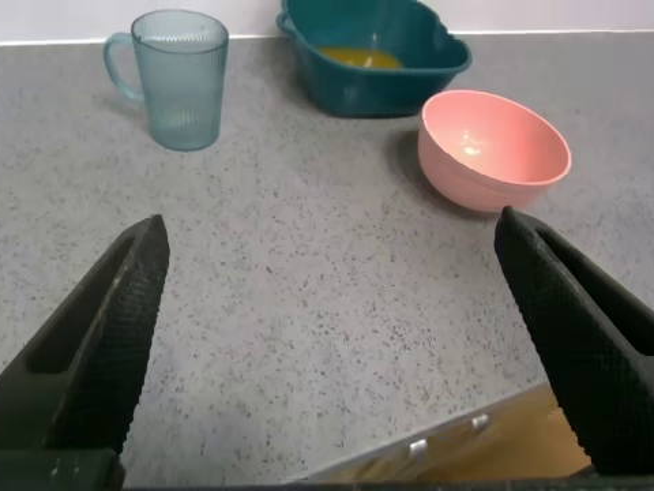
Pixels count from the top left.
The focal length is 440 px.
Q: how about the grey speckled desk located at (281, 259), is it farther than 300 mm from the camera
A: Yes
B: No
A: A: Yes
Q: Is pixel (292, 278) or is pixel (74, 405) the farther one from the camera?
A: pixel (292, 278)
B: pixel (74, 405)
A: A: pixel (292, 278)
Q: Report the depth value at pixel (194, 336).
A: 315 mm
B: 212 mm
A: A: 315 mm
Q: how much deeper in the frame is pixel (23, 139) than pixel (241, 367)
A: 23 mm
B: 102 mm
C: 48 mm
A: B: 102 mm
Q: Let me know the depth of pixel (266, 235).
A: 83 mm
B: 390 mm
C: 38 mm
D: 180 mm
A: B: 390 mm
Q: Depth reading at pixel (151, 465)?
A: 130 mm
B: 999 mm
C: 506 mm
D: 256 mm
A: D: 256 mm
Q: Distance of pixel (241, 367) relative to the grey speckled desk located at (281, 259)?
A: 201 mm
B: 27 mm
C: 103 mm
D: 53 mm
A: C: 103 mm
